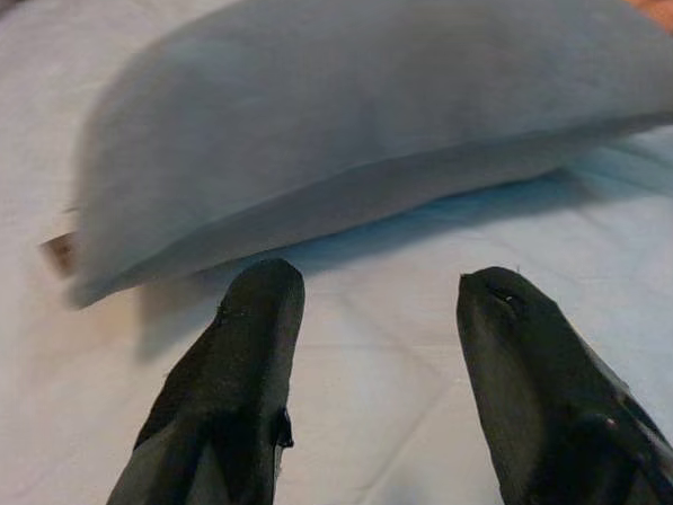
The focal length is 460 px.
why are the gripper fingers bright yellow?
They aren't, they're black.
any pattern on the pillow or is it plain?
It looks plain, with no printed pattern.
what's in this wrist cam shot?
A grey pillow is on or just above a pale sheet-like surface, with two dark gripper fingers reaching in from the bottom of the frame.
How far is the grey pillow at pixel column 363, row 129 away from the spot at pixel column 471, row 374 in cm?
19.4 cm
